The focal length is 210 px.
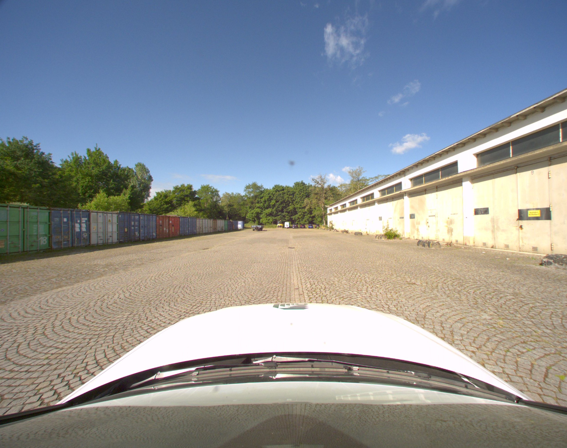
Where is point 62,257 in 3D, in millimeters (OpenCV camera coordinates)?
(-11250, 1693, 10612)

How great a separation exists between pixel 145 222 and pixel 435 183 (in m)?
24.7

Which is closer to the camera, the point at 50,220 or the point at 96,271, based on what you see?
the point at 96,271

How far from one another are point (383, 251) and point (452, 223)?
227 inches

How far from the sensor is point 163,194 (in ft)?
204

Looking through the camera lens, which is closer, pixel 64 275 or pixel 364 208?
pixel 64 275

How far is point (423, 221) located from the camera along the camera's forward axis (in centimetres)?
1550

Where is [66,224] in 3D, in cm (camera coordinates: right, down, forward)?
(-1394, 14, 1336)

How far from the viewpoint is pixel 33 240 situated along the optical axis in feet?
38.0

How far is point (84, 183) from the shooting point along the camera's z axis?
36217mm

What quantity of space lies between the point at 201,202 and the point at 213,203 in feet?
13.9

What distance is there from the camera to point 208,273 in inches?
269

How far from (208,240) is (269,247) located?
925 cm

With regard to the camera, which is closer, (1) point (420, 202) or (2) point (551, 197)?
(2) point (551, 197)

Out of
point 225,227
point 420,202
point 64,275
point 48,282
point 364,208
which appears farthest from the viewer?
point 225,227

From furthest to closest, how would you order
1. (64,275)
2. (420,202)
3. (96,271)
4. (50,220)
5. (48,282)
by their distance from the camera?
(420,202), (50,220), (96,271), (64,275), (48,282)

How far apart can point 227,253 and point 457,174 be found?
13350 millimetres

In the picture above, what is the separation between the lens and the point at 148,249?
13856mm

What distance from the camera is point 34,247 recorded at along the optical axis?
11.6 m

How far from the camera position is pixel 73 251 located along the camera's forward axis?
1308 cm

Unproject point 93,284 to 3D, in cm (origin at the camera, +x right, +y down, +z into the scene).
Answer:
(-535, 168, 584)

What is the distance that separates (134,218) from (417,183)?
2433 cm

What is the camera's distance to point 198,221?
33.5m
